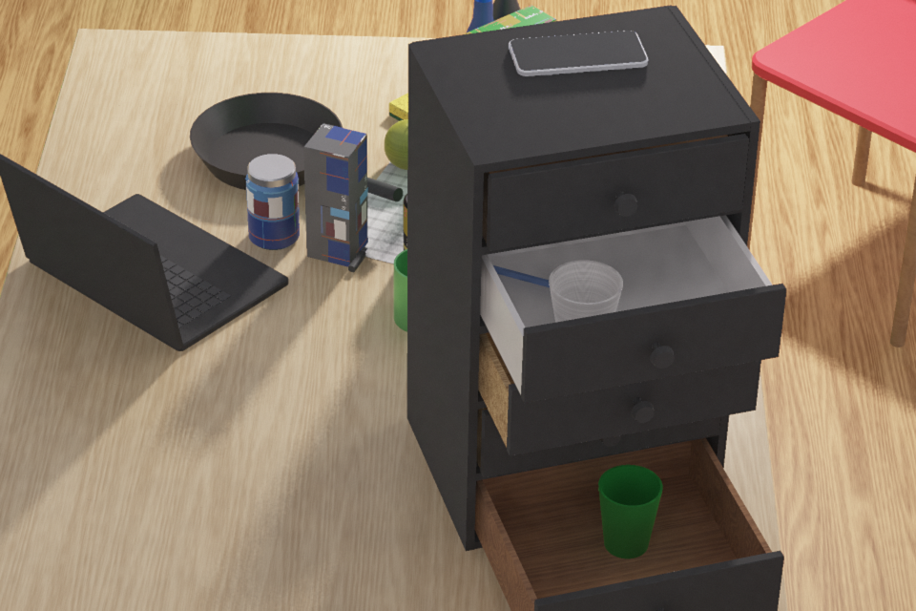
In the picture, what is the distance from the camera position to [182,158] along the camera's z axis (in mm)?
3859

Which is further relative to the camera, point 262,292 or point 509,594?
point 262,292

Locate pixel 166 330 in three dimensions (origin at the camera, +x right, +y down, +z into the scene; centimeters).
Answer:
(-40.9, 3.5, 345.1)

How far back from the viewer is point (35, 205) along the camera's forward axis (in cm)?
349.5

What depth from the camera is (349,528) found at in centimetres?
318.0

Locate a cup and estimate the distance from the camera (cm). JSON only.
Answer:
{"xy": [584, 289], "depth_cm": 292.5}

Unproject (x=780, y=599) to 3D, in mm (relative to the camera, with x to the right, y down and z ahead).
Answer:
(405, 368, 3088)

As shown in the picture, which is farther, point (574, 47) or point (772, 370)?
point (772, 370)

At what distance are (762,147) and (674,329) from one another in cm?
242.9

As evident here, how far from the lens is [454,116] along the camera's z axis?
2871 millimetres

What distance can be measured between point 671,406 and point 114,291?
0.93 m

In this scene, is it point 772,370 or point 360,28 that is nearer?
point 772,370

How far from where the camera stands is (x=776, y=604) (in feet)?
9.95

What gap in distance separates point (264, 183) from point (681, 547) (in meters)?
0.87

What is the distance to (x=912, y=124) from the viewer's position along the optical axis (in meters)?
4.42

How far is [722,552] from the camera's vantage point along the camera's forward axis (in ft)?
10.28

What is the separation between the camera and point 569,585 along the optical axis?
121.27 inches

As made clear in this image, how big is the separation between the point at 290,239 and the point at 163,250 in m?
0.19
